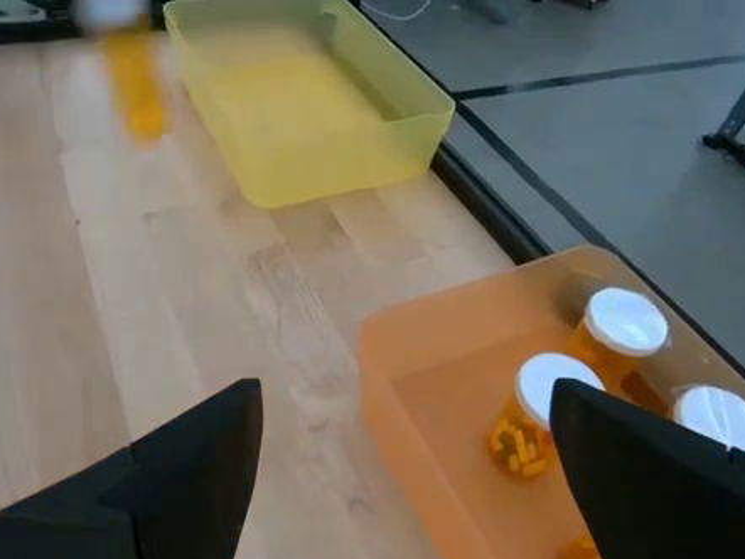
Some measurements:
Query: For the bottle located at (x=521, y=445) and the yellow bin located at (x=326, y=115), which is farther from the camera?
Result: I'd go with the yellow bin.
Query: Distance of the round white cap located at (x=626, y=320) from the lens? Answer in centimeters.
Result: Estimated at 31 cm.
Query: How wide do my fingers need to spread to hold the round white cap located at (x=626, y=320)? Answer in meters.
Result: 0.04 m
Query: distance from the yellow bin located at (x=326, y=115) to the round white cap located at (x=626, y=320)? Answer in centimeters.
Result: About 35 cm.
